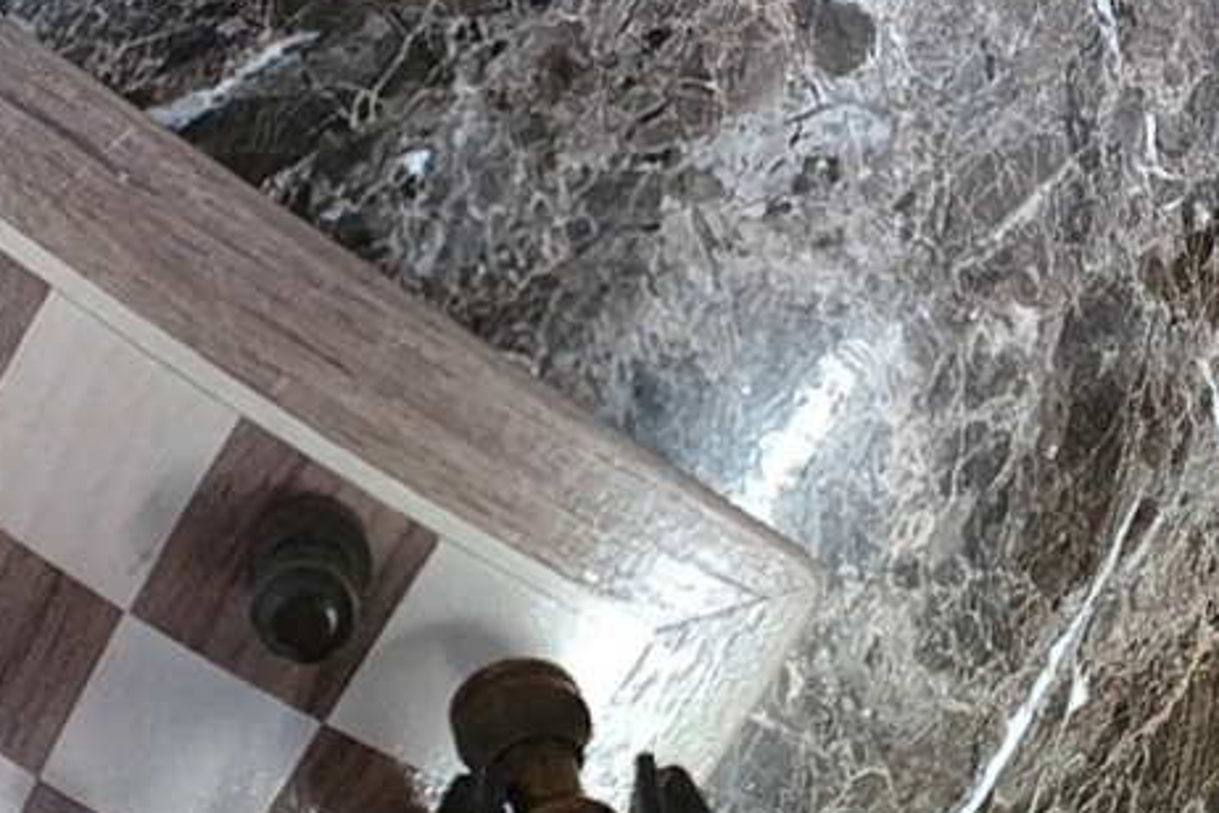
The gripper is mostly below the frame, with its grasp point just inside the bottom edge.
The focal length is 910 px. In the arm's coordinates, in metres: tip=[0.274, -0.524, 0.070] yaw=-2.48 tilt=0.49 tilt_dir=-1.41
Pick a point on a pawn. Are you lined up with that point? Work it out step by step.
Pawn: pixel (515, 716)
Going straight down, the gripper lands at: (493, 662)
Offset right in the picture: about -0.005 m, ignoring height (the point only appears right of the landing spot because of the viewpoint)
Offset up in the picture: about 0.009 m, ignoring height (the point only appears below the landing spot because of the viewpoint)
Picture right, in the arm's axes = (cos(yaw), sin(yaw)) = (cos(-2.48), sin(-2.48)) = (-0.789, -0.614)
Picture up, in the arm's axes = (-sin(yaw), cos(yaw)) = (0.614, -0.789)
Move = offset right * picture right + offset up * picture up = -0.005 * (-0.789, -0.614) + 0.009 * (0.614, -0.789) = (0.009, -0.004) m
Goal = tip + move = (0.274, -0.524) + (0.009, -0.004) = (0.283, -0.528) m
Distance to move = sqrt(0.009^2 + (-0.004)^2) = 0.010 m
Lined up (within 0.02 m)? 0.010 < 0.02, so yes
